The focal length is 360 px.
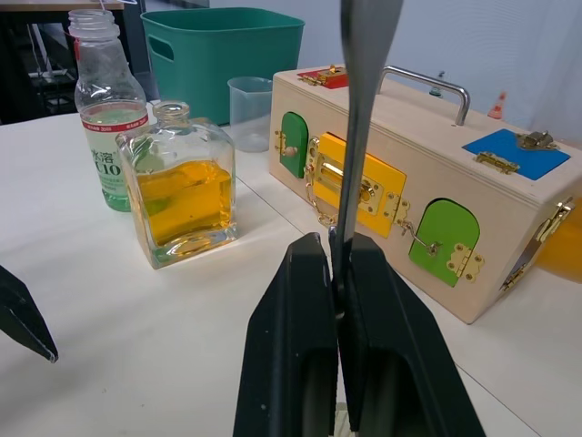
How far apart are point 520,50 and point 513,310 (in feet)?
1.39

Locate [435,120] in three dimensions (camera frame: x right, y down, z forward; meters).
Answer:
(0.134, -0.087, 0.328)

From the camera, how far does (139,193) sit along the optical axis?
285mm

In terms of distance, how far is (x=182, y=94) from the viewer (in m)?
0.55

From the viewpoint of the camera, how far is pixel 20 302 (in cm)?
20.0

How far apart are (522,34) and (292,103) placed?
0.39 meters

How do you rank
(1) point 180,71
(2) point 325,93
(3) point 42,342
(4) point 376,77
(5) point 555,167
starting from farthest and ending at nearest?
(1) point 180,71
(2) point 325,93
(5) point 555,167
(3) point 42,342
(4) point 376,77

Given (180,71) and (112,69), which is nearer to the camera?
(112,69)

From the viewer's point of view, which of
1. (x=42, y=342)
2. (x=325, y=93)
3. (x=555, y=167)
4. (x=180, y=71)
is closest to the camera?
(x=42, y=342)

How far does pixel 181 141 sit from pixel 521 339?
1.072 feet

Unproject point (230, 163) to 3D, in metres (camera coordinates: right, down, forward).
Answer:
(-0.054, -0.046, 0.320)

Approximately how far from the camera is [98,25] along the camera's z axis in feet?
1.00

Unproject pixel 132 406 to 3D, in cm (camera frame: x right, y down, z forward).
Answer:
(-10.3, 12.5, 22.9)

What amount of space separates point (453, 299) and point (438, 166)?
0.12 m

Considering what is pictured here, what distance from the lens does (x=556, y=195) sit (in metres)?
0.25

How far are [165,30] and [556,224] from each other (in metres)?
0.52

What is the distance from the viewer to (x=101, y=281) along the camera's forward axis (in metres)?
0.31

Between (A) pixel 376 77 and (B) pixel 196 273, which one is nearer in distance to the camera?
(A) pixel 376 77

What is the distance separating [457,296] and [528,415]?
9.3 cm

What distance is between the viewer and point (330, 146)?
1.178ft

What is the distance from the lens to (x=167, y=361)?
0.26 metres

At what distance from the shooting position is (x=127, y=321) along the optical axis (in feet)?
0.92

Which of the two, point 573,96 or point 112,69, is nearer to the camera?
point 112,69
